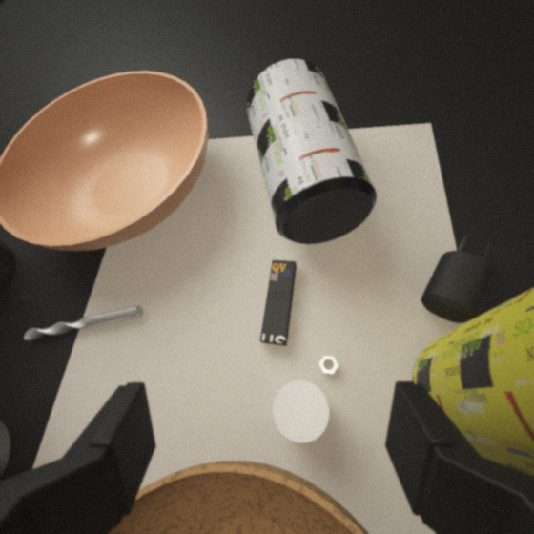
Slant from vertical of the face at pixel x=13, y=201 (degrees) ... 25
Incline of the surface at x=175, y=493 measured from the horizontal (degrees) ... 62
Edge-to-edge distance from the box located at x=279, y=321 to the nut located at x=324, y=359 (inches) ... 1
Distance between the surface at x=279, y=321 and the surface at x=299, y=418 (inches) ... 2
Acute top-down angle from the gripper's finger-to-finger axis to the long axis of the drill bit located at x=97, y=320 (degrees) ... 9
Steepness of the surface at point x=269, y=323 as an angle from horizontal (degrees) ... 0
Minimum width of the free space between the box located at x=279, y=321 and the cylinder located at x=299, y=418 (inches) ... 1
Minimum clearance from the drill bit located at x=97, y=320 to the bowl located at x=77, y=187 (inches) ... 2
